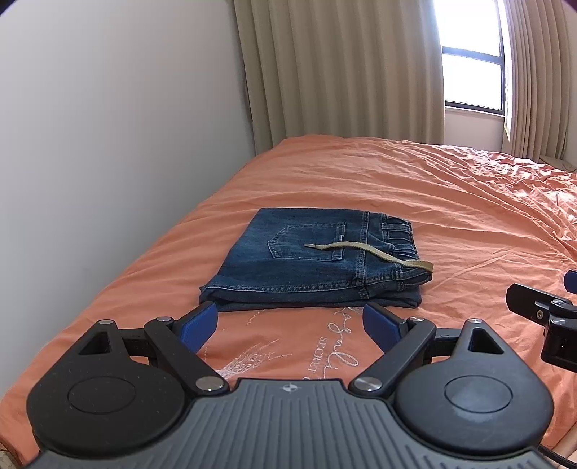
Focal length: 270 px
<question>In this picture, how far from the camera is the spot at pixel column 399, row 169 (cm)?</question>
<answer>Approximately 83.9 cm.</answer>
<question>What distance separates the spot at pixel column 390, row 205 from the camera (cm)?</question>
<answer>Approximately 62.6 cm.</answer>
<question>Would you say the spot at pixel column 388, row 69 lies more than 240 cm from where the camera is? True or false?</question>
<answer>False.</answer>
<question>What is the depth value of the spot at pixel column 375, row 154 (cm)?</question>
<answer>Approximately 98.6 cm.</answer>
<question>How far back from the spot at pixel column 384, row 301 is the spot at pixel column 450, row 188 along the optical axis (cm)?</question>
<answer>Approximately 30.3 cm.</answer>
